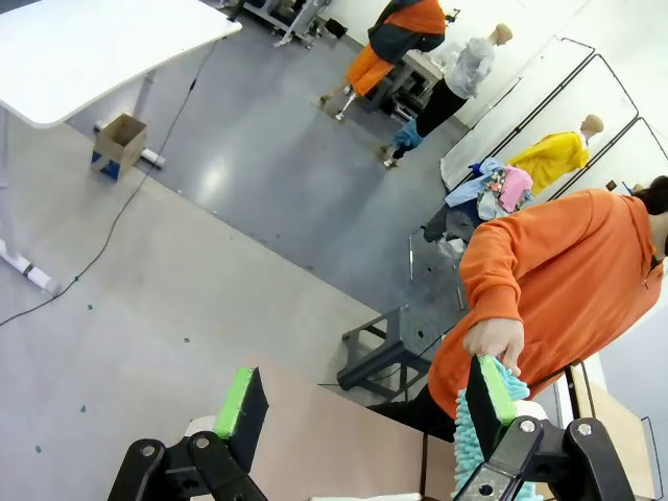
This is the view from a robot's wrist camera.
What's the z-distance of the spot at 246,252 from the camera, in m?

Roughly 2.04 m

Depth reading at the spot at 373,449, in m?

Roughly 0.62 m

Need depth of the spot at 285,385 from the camera. Measure in m.

Roughly 0.61 m

So is the spot at 291,462 further from the camera than 0.21 m, would you say? (Y/N)

Y

The spot at 323,293 closer than the spot at 255,309? (Y/N)

N

